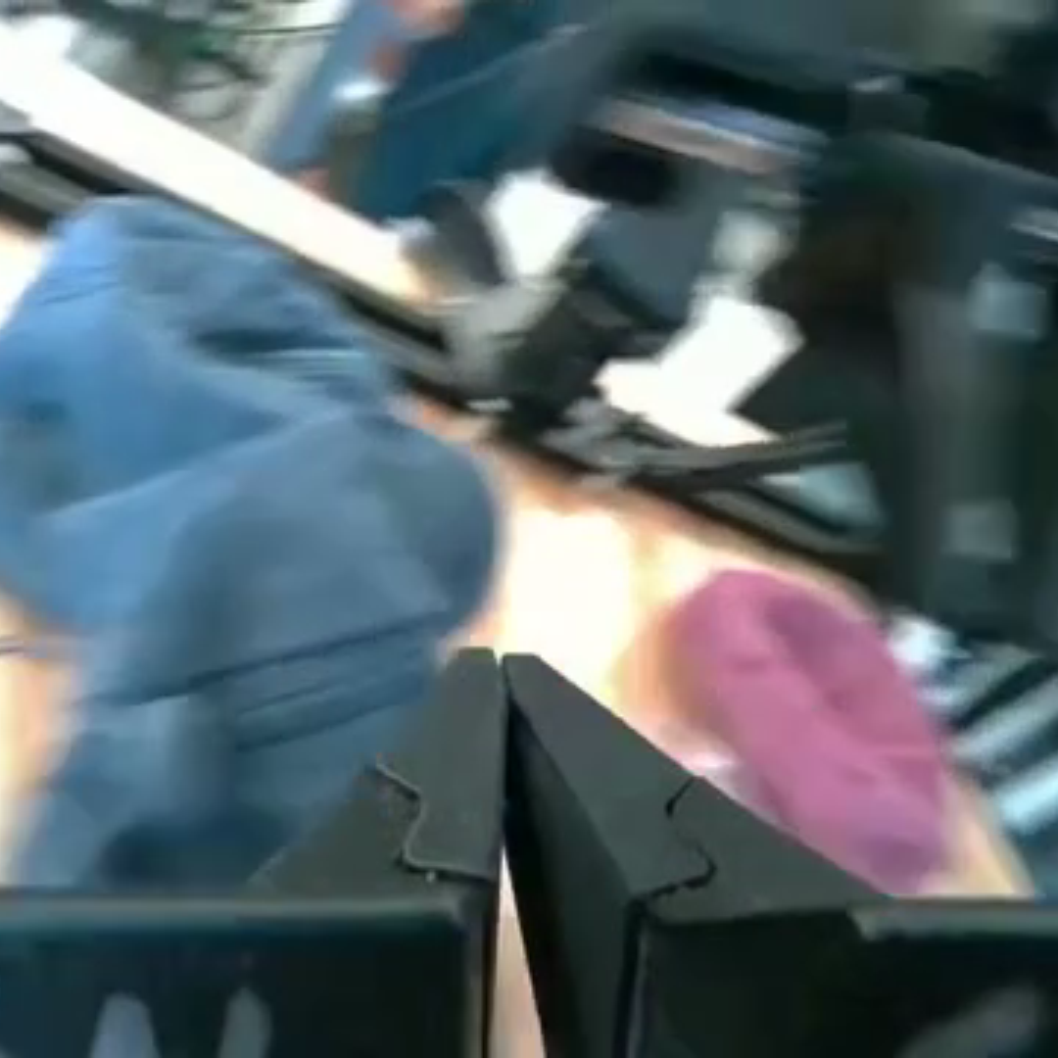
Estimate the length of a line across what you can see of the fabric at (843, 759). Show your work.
Physical span ≈ 18.1 cm
Edges: (721, 576), (923, 879)
Span in the image = sqrt((923 - 721)^2 + (879 - 576)^2) = 364 px
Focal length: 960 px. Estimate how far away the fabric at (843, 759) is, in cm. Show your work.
Distance = focal length * physical span / span in the image = 960 * 18.1 / 364 = 47.7 cm
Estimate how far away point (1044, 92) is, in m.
0.17
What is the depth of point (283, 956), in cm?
3.4
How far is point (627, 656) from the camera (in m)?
0.53
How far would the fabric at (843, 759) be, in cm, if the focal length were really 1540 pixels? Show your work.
Distance = focal length * physical span / span in the image = 1540 * 18.1 / 364 = 76.6 cm
